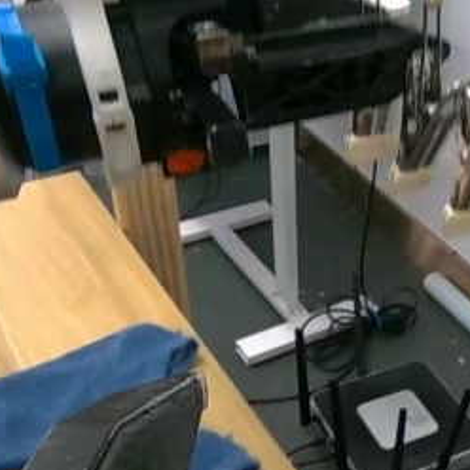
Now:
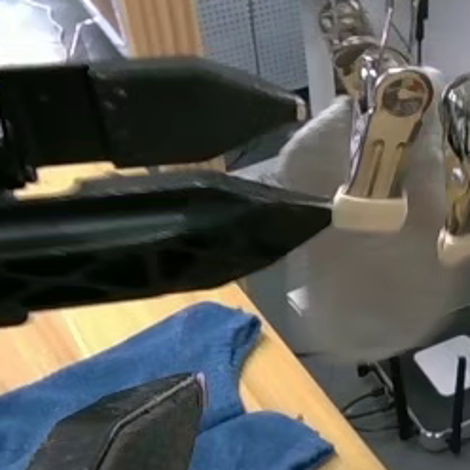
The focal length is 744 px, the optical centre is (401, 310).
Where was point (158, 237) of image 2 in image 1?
moved
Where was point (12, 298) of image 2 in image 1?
moved
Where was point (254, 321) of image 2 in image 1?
[192, 343]
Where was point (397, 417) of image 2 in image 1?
[336, 468]
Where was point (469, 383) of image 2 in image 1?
[409, 437]
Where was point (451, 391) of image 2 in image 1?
[392, 444]
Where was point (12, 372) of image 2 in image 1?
out of view
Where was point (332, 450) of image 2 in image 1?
[258, 467]
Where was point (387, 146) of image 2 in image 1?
moved
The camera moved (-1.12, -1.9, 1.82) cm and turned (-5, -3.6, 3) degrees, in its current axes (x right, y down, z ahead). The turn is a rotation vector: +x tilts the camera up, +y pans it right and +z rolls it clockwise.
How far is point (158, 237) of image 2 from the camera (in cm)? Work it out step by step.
Same point in image 1: it moved, so can't triangulate
Depth ≈ 14.0 cm
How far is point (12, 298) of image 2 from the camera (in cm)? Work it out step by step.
Same point in image 1: it moved, so can't triangulate
Depth ≈ 14.2 cm
